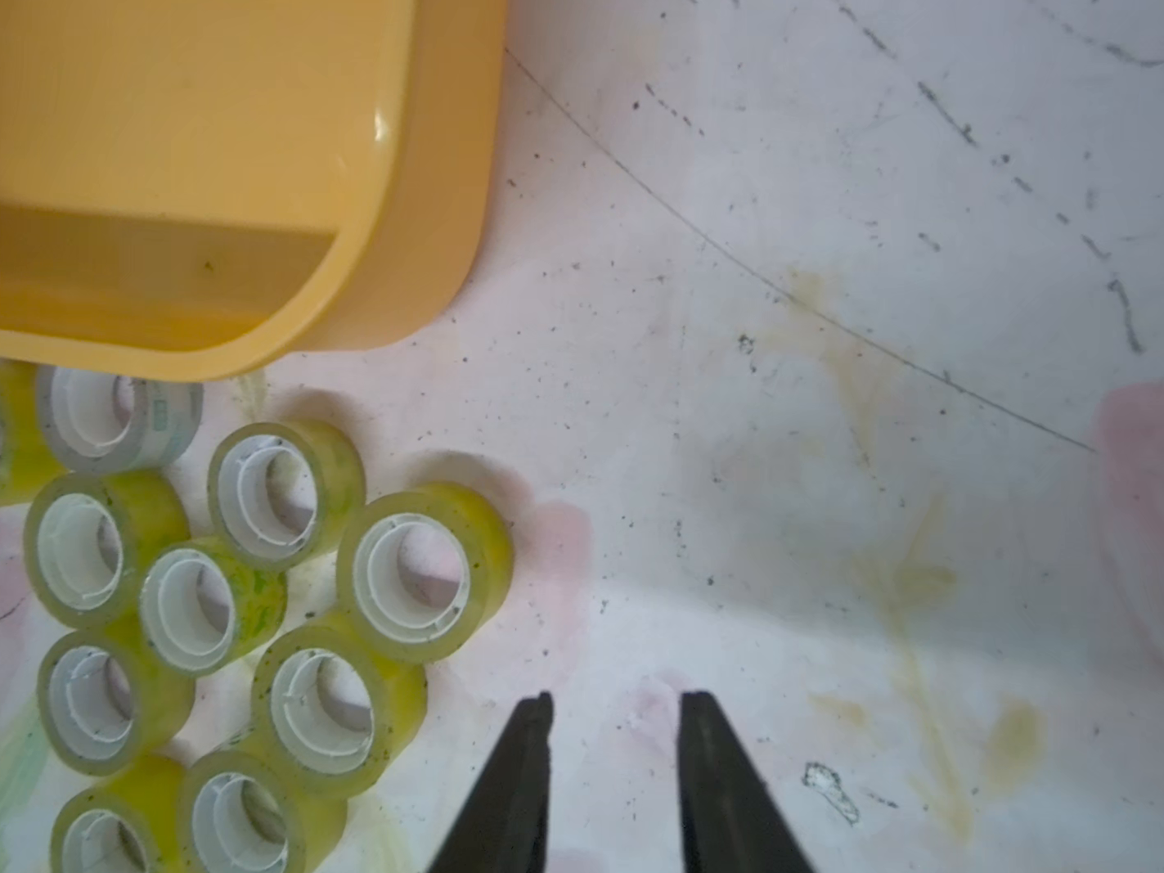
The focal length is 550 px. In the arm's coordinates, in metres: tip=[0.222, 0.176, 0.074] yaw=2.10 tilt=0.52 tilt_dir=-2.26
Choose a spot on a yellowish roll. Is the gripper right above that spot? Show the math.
Yellowish roll: pixel (117, 870)
Where the gripper would land: (654, 611)
Offset right in the image ≈ -0.186 m
Offset up in the image ≈ -0.096 m
Image right, in the arm's axes = (cos(yaw), sin(yaw)) = (cos(2.10), sin(2.10)) = (-0.505, 0.863)
Image up, in the arm's axes = (-sin(yaw), cos(yaw)) = (-0.863, -0.505)
Move = offset right × image right + offset up × image up = -0.186 × (-0.505, 0.863) + (-0.096) × (-0.863, -0.505) = (0.177, -0.112) m
Goal = tip + move = (0.222, 0.176) + (0.177, -0.112) = (0.399, 0.064) m
Length of the move = √(0.177² + (-0.112)²) = 0.209 m
Lined up (within 0.02 m)? 0.209 ≥ 0.02, so no
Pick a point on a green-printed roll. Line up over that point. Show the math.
Green-printed roll: pixel (236, 624)
Where the gripper would land: (654, 611)
Offset right in the image ≈ -0.126 m
Offset up in the image ≈ -0.008 m
Image right, in the arm's axes = (cos(yaw), sin(yaw)) = (cos(2.10), sin(2.10)) = (-0.505, 0.863)
Image up, in the arm's axes = (-sin(yaw), cos(yaw)) = (-0.863, -0.505)
Move = offset right × image right + offset up × image up = -0.126 × (-0.505, 0.863) + (-0.008) × (-0.863, -0.505) = (0.071, -0.105) m
Goal = tip + move = (0.222, 0.176) + (0.071, -0.105) = (0.293, 0.071) m
Length of the move = √(0.071² + (-0.105)²) = 0.127 m
Lined up before the move (within 0.02 m)? 0.127 ≥ 0.02, so no
